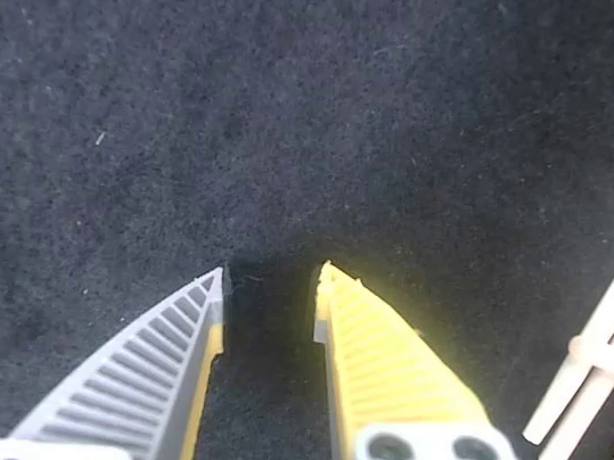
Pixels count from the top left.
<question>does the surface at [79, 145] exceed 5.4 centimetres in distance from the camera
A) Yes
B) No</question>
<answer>A</answer>
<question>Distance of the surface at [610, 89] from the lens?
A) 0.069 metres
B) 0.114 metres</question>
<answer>B</answer>
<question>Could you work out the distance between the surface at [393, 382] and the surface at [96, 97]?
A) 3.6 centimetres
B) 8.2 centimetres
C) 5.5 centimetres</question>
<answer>B</answer>
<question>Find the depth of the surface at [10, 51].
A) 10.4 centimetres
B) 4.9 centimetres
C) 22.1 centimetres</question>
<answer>A</answer>
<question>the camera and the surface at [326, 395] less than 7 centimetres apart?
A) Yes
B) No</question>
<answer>B</answer>
